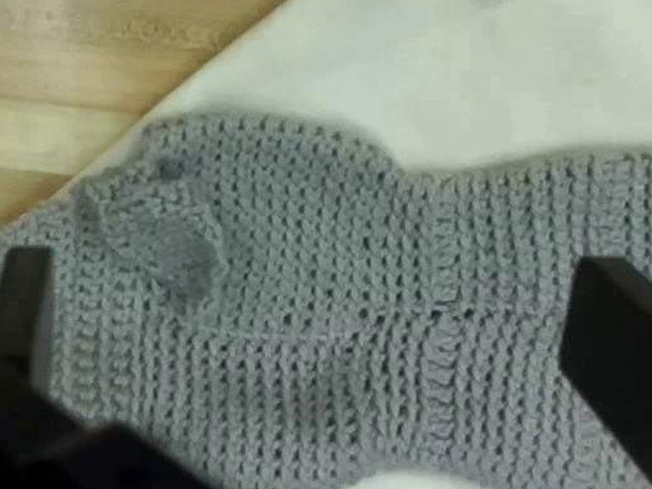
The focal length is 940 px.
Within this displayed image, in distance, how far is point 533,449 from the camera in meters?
0.381

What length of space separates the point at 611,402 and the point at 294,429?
21.4cm

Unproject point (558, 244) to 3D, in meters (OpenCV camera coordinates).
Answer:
(0.082, -0.001, 0.366)

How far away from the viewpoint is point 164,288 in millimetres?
350

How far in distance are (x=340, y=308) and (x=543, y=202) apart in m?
0.082

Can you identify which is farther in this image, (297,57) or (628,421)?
(297,57)

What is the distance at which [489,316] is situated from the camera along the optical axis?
372 mm

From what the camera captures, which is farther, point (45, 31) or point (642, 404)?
point (45, 31)

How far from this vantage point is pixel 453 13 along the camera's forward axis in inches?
13.50

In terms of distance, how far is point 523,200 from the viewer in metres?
0.361

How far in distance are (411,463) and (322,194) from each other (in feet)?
0.356

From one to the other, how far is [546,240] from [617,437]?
21.3 cm

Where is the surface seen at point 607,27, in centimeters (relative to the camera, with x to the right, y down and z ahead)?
(9.8, -7.8, 35.4)

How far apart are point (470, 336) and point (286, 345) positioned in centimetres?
6.8

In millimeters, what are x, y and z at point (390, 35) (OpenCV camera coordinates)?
(22, -75, 341)

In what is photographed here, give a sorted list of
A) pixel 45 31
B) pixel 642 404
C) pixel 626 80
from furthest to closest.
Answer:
pixel 626 80 → pixel 45 31 → pixel 642 404

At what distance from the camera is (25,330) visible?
0.122 m

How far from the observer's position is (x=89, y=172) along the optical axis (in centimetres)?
33.8

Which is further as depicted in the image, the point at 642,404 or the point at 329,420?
the point at 329,420

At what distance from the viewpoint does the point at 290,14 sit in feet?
1.085

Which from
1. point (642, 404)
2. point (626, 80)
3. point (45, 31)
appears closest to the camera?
point (642, 404)

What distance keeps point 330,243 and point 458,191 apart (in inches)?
1.97

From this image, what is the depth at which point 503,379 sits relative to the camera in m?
0.376
